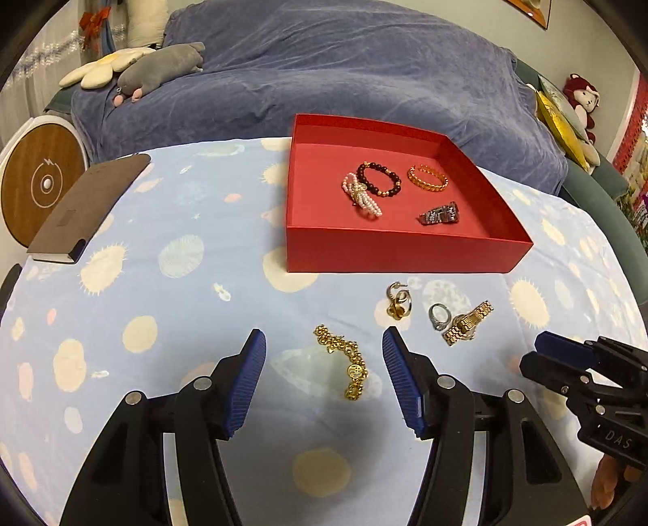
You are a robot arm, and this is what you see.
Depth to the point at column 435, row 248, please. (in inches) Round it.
It's roughly 7 inches from the lens.
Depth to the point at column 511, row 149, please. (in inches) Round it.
It's roughly 28 inches from the lens.
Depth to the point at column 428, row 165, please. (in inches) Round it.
It's roughly 13 inches from the lens.
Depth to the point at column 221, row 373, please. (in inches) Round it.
It's roughly 3 inches from the lens.
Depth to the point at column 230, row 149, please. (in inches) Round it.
It's roughly 12 inches from the lens.
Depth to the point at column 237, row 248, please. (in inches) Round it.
It's roughly 8 inches from the lens.
